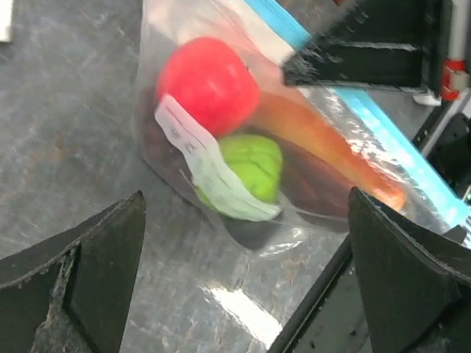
Along the tool's pointing axis, how far past the tip is the green fruit seen at column 252, row 157? [cm] Answer: 8.1 cm.
Give the along-axis distance from the fingertip plane to the red apple seen at column 214, row 93. [cm] Answer: 11.0 cm.
Tell me the sideways offset of the red apple seen at column 214, row 93 relative to the end effector. [cm] Answer: Left: 2.0 cm.
How far is the green fruit seen at column 252, row 157 laterally from where the fingertips are? [cm] Answer: Right: 0.3 cm.
